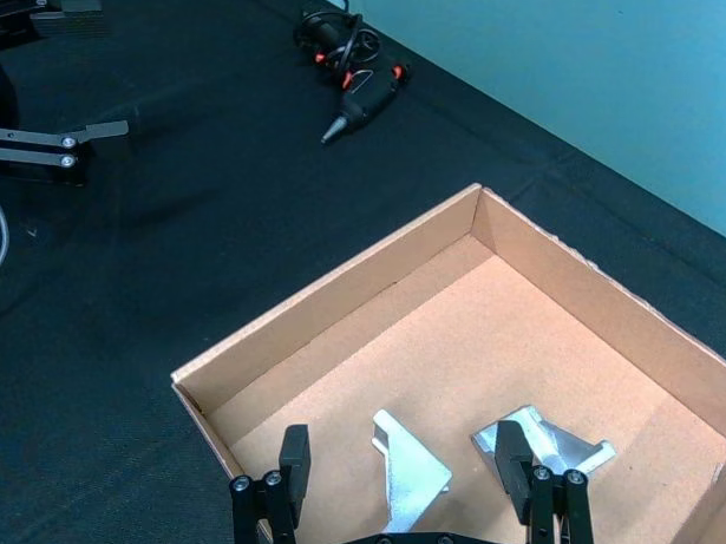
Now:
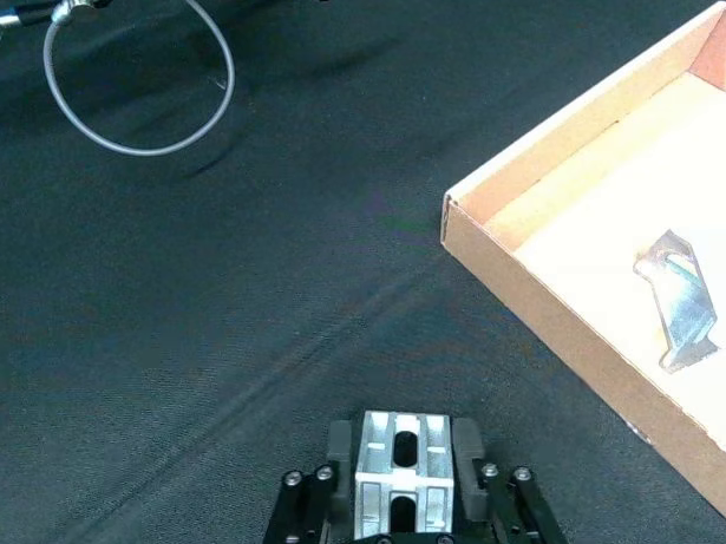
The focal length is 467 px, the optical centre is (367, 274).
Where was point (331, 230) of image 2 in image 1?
[94, 393]
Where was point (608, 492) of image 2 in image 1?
out of view
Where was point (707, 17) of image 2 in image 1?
[464, 195]
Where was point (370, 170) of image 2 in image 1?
[151, 328]
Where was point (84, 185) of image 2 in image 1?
out of view
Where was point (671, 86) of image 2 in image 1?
[451, 248]
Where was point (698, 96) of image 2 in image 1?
[473, 258]
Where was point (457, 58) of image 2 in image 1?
[267, 212]
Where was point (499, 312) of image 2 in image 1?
hidden
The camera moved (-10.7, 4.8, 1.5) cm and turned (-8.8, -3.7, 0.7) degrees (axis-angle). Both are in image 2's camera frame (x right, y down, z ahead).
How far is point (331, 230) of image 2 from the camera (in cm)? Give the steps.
Match in image 1: (94, 393)
Lens distortion: small
With the camera's turn undone = (94, 393) rotated by (8.8, 3.7, -0.7) degrees = (141, 319)
Shift in x = 141 - 331 = -190 px
Pixels from centre = 141 - 367 = -226 px
Depth = (focal length · move right - pixels from centre · move ahead) / shift = (467 · (-10.7) - (-226) · 1.5) / (-190) = (-4996.9 - (-339)) / (-190) = -4657.9 / (-190) = 24.5 cm
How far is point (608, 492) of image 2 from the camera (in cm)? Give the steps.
Match in image 1: out of view, so can't triangulate
Depth by eye ≈ 17.7 cm
